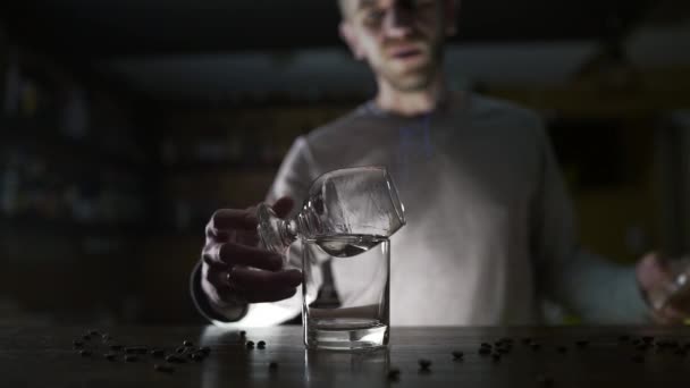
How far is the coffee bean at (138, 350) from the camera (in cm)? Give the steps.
Opposite edges: (124, 350), (149, 350)
True span: about 2.5 cm
Apparent span = 149 - 124 = 25 px
Focal length: about 640 px
Distance from the camera = focal length * true span / apparent span = 640 * 2.5 / 25 = 64.0 cm
